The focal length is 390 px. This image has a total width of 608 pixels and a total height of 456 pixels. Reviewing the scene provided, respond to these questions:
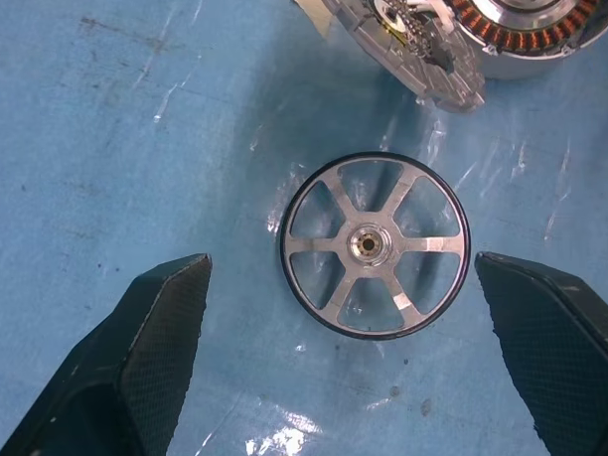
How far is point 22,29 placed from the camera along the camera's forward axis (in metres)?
0.206

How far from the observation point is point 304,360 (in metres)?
0.200

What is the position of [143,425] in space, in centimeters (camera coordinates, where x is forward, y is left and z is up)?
(6.4, 2.7, -3.3)

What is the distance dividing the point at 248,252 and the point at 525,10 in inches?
6.83

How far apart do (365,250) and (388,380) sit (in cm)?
7.5

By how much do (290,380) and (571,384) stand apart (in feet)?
0.500

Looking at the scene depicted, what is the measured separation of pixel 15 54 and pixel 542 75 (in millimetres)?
285

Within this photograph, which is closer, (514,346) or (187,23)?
(514,346)

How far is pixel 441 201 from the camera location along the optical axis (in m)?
0.204

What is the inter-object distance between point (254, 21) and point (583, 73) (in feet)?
0.590

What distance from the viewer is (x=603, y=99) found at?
0.210m

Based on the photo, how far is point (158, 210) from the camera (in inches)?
7.92

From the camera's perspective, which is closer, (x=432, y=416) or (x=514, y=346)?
(x=514, y=346)

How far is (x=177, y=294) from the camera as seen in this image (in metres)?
0.081

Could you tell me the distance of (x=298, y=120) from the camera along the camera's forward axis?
0.203 meters

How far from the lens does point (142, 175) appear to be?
201 mm

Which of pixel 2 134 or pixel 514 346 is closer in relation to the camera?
pixel 514 346

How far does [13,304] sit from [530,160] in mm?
284

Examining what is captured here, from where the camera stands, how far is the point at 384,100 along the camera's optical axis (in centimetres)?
20.5

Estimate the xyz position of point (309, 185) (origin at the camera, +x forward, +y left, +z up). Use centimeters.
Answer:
(18.5, -0.2, 2.0)

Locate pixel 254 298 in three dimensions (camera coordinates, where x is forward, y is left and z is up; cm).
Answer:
(20.1, 2.6, -3.7)
